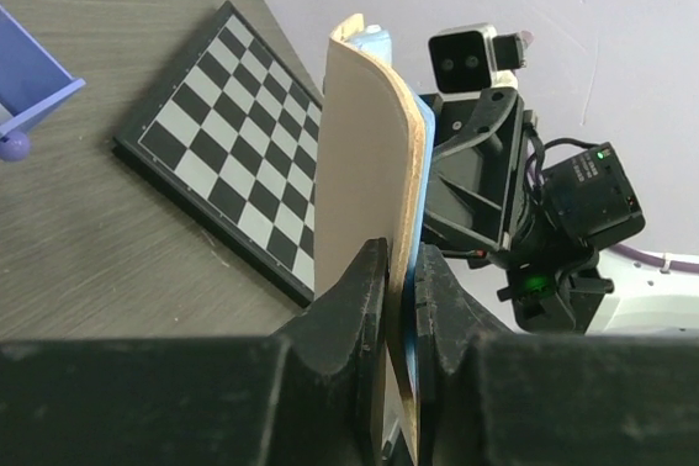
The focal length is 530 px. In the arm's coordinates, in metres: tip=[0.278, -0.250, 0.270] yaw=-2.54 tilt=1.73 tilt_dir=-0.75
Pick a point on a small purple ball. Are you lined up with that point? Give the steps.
Small purple ball: pixel (9, 153)
Spot straight below the gripper: below the image
Error right in the image ≈ -0.091 m
Error up in the image ≈ 0.146 m
Image right, in the arm's axes = (cos(yaw), sin(yaw)) = (cos(-2.54), sin(-2.54)) = (-0.824, -0.566)
Image up, in the arm's axes = (-sin(yaw), cos(yaw)) = (0.566, -0.824)
Move = error right · image right + error up · image up = -0.091 · (-0.824, -0.566) + 0.146 · (0.566, -0.824) = (0.158, -0.069) m
New position = tip + move = (0.278, -0.250) + (0.158, -0.069) = (0.436, -0.319) m
Distance to move = √(0.158² + (-0.069)²) = 0.172 m
Lined up (within 0.02 m)? 0.172 ≥ 0.02, so no
